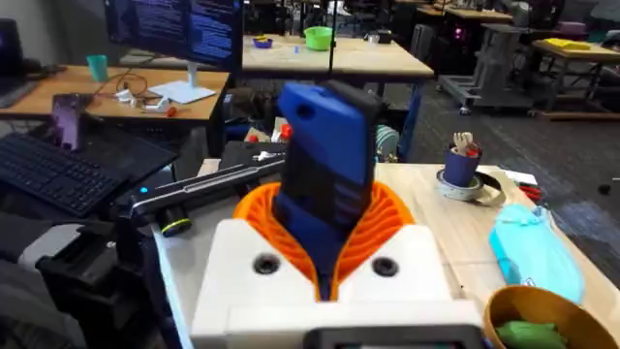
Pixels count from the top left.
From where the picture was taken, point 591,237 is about 195.2 centimetres away.
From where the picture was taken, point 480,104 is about 359.1 centimetres away.
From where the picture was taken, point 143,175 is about 80.7 centimetres away.
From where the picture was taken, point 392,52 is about 247.2 centimetres away.
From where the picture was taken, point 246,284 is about 10.7 centimetres away.
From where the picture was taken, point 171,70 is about 183.8 centimetres away.
